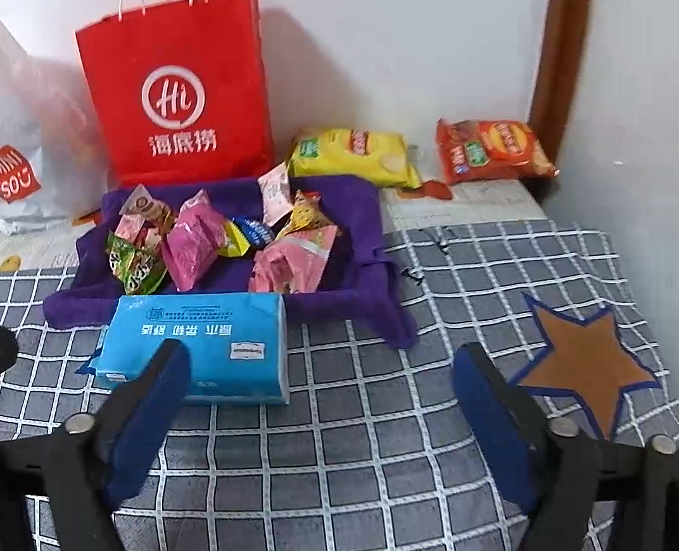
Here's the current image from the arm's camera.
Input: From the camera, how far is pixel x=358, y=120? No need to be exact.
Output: 0.59 metres
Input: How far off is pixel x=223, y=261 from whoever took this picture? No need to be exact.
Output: 0.42 metres
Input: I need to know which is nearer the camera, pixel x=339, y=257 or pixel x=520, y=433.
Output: pixel x=520, y=433
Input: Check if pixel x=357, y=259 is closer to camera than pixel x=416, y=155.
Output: yes
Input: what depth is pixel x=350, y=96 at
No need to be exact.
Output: 0.56 metres
